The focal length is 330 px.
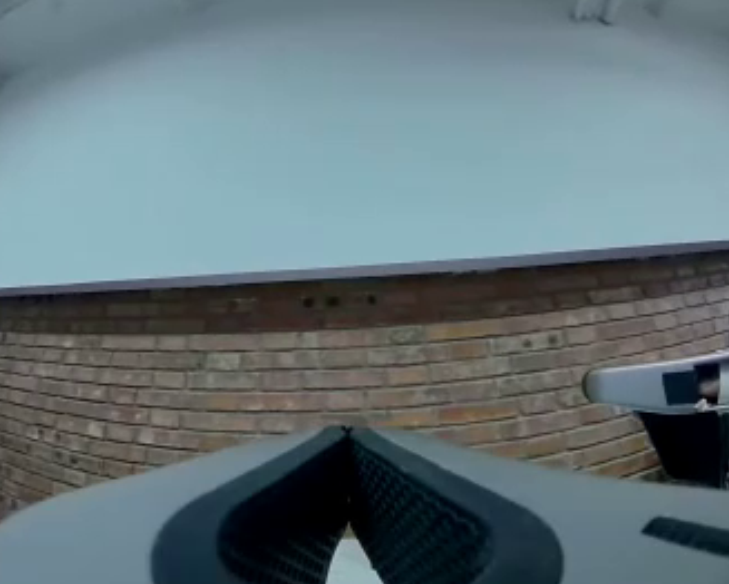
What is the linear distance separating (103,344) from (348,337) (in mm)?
899

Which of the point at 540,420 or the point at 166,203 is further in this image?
the point at 166,203

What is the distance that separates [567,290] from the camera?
104.7 cm

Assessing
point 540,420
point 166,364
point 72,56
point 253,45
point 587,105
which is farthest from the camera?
point 72,56

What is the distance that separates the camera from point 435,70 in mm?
1211

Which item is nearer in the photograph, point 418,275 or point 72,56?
point 418,275

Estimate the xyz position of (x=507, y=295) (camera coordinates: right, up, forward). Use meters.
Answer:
(0.464, -0.016, 1.050)

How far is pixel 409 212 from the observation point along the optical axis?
99.5cm

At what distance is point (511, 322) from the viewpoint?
1.022 m

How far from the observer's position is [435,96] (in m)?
1.156

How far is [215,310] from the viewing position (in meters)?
1.065

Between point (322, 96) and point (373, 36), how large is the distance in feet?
1.597

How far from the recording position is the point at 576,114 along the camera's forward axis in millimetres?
1133

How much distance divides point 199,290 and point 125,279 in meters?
0.247

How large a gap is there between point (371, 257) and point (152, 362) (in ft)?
2.651

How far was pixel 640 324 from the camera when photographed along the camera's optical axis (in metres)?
1.001

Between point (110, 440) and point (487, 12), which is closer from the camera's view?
point (110, 440)

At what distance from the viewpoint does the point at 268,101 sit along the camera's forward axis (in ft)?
3.850

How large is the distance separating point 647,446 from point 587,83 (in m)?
1.495

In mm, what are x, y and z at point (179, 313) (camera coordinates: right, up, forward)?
(-632, -81, 1067)

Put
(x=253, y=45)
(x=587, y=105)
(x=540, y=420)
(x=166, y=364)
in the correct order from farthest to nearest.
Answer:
(x=253, y=45), (x=587, y=105), (x=166, y=364), (x=540, y=420)

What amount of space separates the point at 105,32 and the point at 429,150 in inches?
91.78

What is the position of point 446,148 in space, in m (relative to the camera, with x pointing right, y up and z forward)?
(0.286, 0.492, 1.073)
